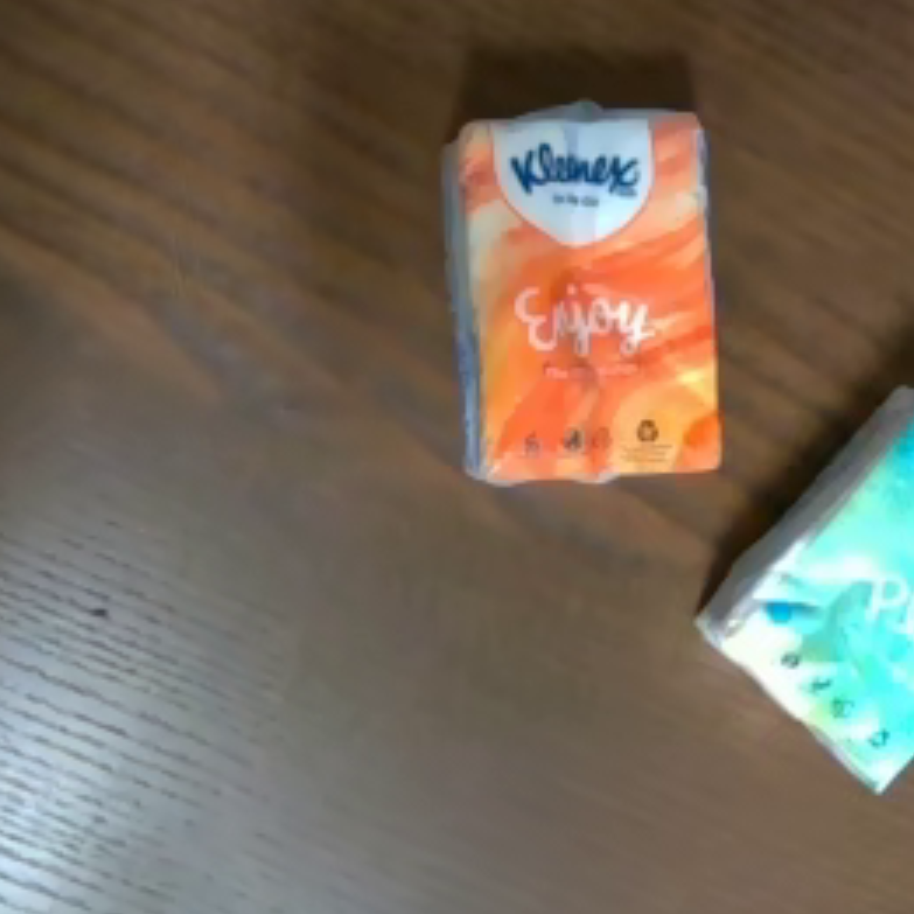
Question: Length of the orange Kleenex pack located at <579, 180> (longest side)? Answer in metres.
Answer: It comes to about 0.075 metres.

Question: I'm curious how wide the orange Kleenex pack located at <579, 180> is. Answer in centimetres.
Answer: That'd be about 5.3 centimetres.

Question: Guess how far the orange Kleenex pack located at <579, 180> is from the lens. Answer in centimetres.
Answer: It's 23.0 centimetres away.

